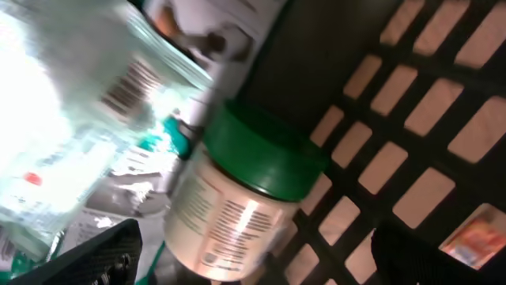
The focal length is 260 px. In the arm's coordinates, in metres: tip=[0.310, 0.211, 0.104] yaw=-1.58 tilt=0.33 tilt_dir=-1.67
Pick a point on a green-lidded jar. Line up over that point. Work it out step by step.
Green-lidded jar: at (236, 197)
Going straight down, the gripper lands at: (235, 193)
Error right in the picture ≈ 0.000 m
Error up in the picture ≈ -0.003 m
Picture right, in the arm's axes = (cos(yaw), sin(yaw)) = (cos(-1.58), sin(-1.58)) = (-0.009, -1.000)
Picture up, in the arm's axes = (-sin(yaw), cos(yaw)) = (1.000, -0.009)
Move = error right × picture right + error up × picture up = 0.000 × (-0.009, -1.000) + (-0.003) × (1.000, -0.009) = (-0.003, 0.000) m
New position = tip + move = (0.310, 0.211) + (-0.003, 0.000) = (0.307, 0.211) m
Distance to move = √((-0.003)² + 0.000²) = 0.003 m
Already lined up (within 0.02 m)? 0.003 < 0.02, so yes
